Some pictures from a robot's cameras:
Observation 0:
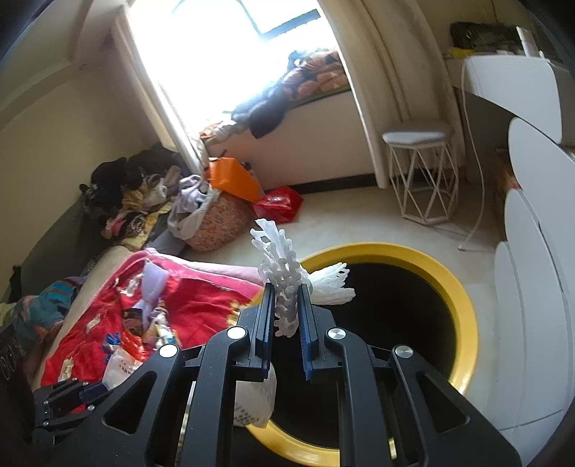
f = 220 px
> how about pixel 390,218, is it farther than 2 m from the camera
No.
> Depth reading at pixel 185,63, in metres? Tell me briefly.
That's 1.71 m.
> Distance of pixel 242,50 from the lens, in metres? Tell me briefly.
I'd estimate 1.56 m.
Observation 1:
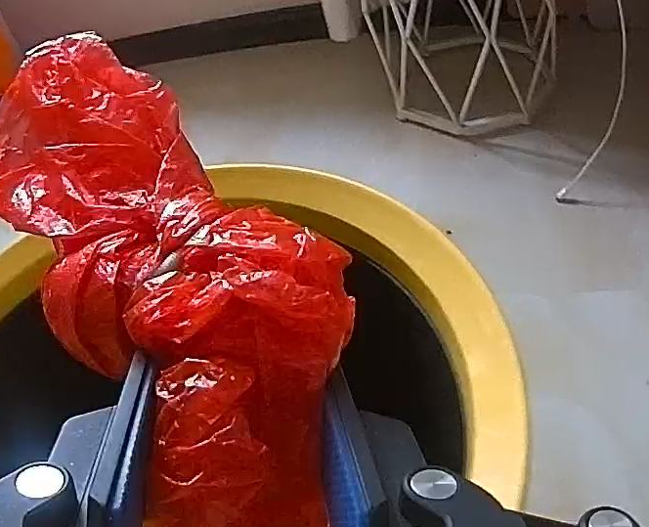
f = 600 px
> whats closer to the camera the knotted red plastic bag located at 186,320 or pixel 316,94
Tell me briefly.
The knotted red plastic bag located at 186,320.
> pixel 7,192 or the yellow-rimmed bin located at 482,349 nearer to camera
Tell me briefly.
Pixel 7,192, I think.
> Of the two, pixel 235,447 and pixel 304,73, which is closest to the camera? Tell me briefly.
The closer one is pixel 235,447.
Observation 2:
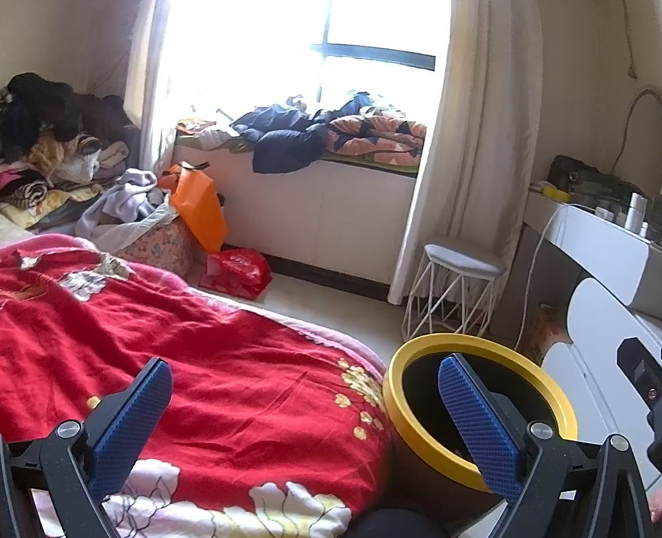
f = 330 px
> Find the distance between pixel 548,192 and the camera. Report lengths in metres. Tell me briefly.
Approximately 1.10 m.
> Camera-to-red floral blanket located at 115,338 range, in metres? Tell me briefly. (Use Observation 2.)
0.31 m or so.
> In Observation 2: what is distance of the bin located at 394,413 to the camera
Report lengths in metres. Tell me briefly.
0.31 m or so.
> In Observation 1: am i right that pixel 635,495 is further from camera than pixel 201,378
Yes.
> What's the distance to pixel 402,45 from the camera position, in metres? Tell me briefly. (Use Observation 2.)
Somewhere near 1.82 m.
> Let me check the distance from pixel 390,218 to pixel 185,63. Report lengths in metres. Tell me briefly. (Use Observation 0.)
I'd say 2.57 m.
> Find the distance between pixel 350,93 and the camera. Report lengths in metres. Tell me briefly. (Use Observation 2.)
Around 1.53 m.
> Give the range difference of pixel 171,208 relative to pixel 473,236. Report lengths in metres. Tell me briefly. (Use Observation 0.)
0.79 m more distance.
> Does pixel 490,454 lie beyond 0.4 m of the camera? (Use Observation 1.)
No.
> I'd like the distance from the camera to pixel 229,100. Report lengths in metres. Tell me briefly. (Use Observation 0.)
Around 1.65 m.
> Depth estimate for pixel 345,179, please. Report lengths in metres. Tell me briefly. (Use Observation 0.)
Maybe 1.44 m.
